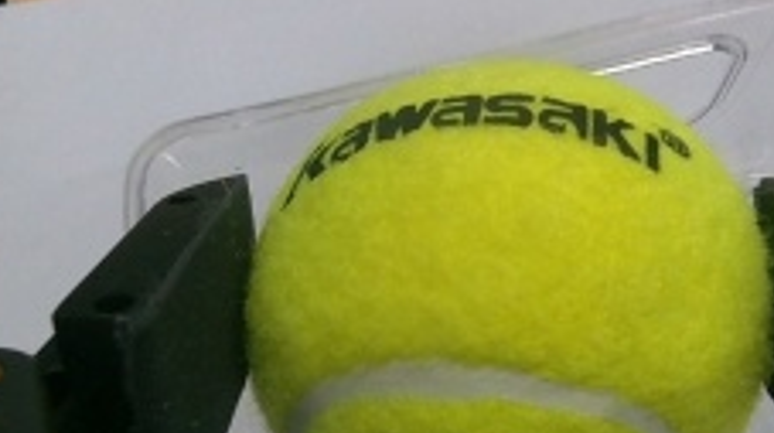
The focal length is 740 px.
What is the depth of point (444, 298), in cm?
8.0
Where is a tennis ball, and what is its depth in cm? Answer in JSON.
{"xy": [509, 288], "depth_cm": 7.9}
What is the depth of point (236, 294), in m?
0.10
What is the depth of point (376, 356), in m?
0.08
